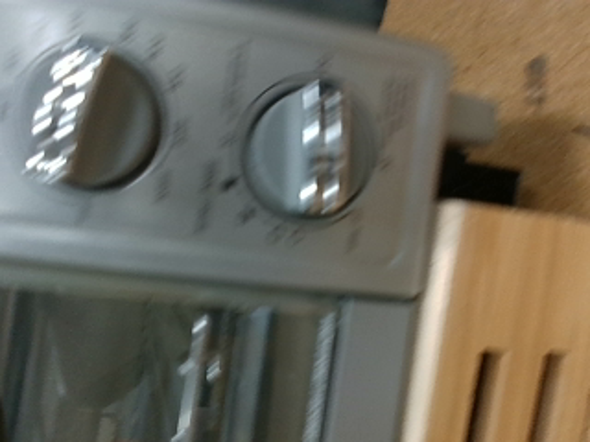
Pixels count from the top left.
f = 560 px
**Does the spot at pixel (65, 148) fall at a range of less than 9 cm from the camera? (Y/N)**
N

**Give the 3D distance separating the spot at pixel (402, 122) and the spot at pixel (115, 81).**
8.3 cm

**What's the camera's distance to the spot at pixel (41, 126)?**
14.5 cm

